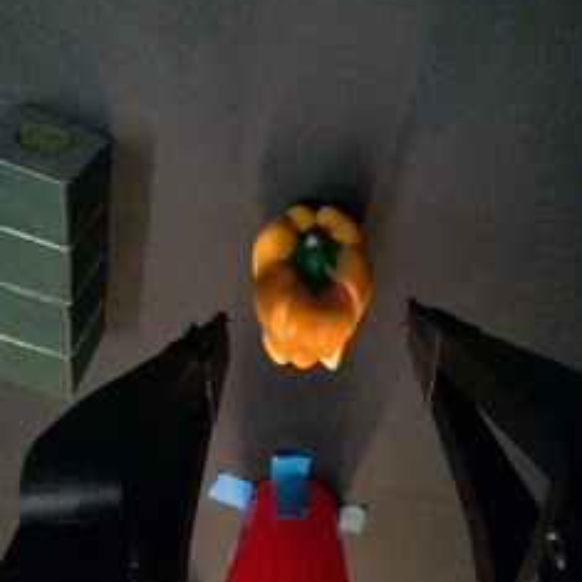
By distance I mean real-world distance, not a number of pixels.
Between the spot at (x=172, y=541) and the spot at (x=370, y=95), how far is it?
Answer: Roughly 13.1 cm.
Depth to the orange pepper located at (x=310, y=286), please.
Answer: Roughly 14.7 cm.
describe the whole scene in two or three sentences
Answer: An orange bell pepper with a green stem sits on a plain grey surface, between the tips of two open black gripper fingers. On the left is a grey-green stack of block-like layers with a round recess on top. At the bottom edge there's a red rounded object with pieces of blue tape around its tip.
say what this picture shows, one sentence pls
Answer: A wrist camera view of an orange bell pepper on a dark grey surface between two open black gripper fingers, with a grey block-like stack to the left.
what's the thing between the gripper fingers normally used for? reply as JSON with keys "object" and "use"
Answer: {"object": "bell pepper", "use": "eaten as food, raw or cooked; a toy version would be for pretend play"}
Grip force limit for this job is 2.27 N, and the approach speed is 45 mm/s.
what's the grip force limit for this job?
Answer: The grip force limit is 2.27 N.
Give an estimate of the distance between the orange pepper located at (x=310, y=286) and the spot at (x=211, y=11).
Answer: Roughly 8.4 cm.
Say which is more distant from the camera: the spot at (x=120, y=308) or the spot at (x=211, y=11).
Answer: The spot at (x=120, y=308).
